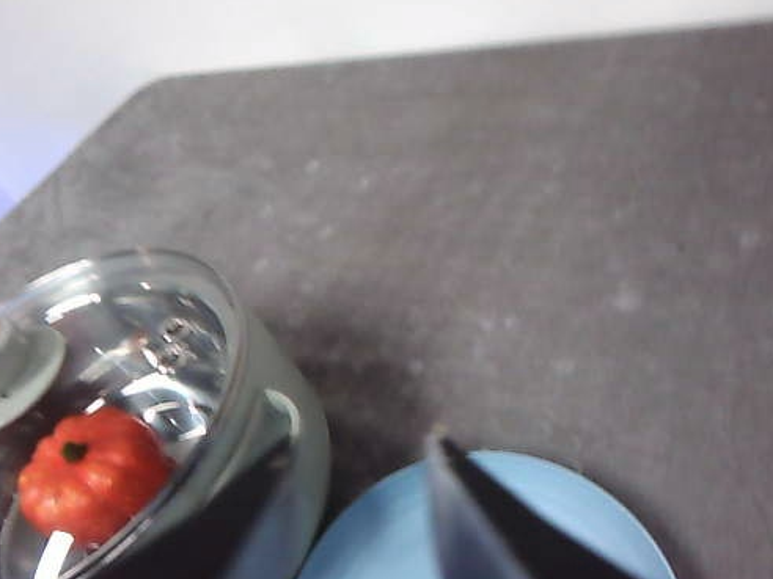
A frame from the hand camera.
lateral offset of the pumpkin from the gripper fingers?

From here, 5.8 inches to the left.

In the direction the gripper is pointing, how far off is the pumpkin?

That'd be 8.5 inches.

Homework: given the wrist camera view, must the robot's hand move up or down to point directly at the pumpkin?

Down from the camera's view.

